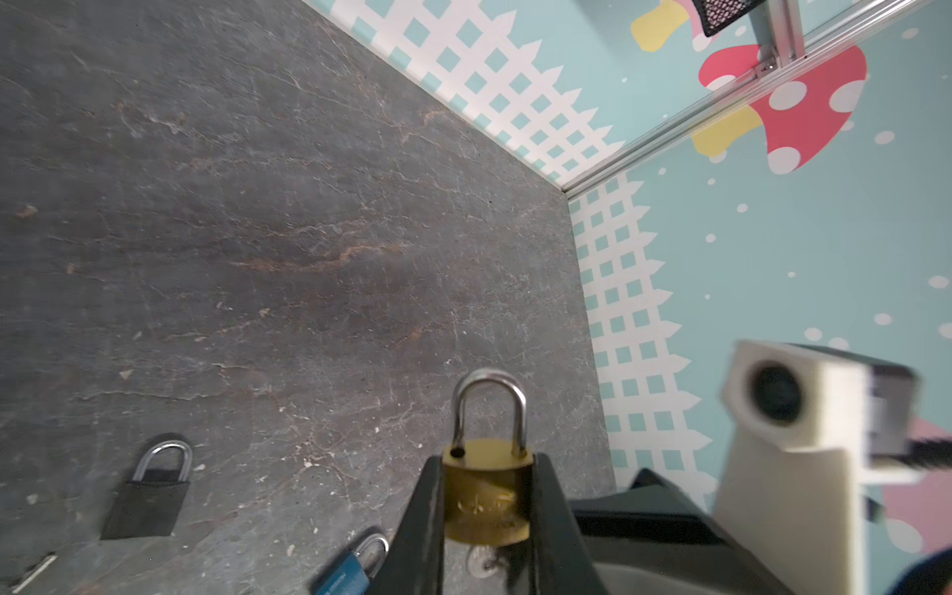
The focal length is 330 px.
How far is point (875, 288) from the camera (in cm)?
44.8
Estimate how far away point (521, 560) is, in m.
0.10
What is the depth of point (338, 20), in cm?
47.2
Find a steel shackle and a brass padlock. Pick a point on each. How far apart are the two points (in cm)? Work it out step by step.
Steel shackle: pixel (163, 445), depth ≈ 21.8 cm
Brass padlock: pixel (487, 465), depth ≈ 8.6 cm
Offset in the image plane ≈ 21.7 cm
Depth offset = 21.8 - 8.6 = 13.2 cm
Distance = √(offset in the image plane² + depth offset²) = √(21.7² + 13.2²) = 25.4 cm
